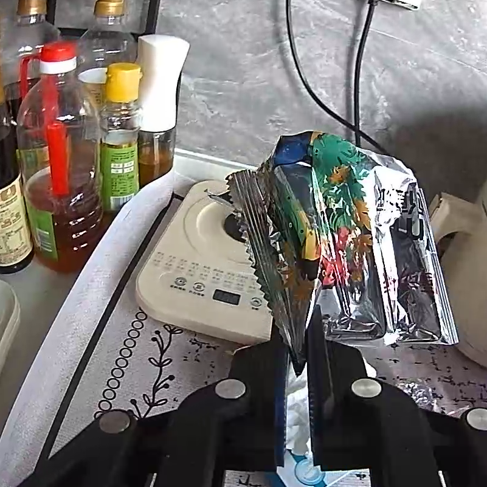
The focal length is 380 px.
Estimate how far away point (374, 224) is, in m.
0.123
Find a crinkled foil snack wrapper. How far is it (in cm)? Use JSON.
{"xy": [332, 218], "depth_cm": 11.7}
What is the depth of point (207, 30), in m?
0.389
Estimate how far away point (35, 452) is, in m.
0.184
